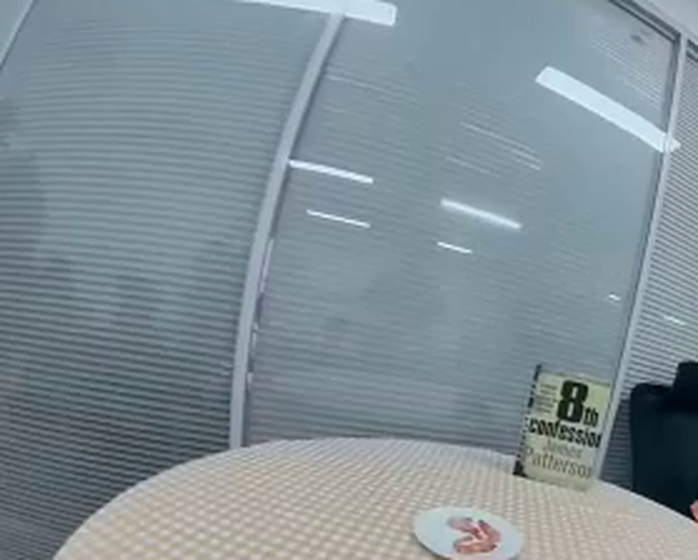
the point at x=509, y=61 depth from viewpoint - 107.7 centimeters
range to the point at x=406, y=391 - 98.0 centimeters
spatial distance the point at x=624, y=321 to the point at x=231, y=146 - 122.1 centimeters
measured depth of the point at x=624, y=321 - 97.6 centimeters
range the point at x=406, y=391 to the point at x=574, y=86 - 106.9 centimeters
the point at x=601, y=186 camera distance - 102.8 centimeters
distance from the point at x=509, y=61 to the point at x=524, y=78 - 6.9 centimeters
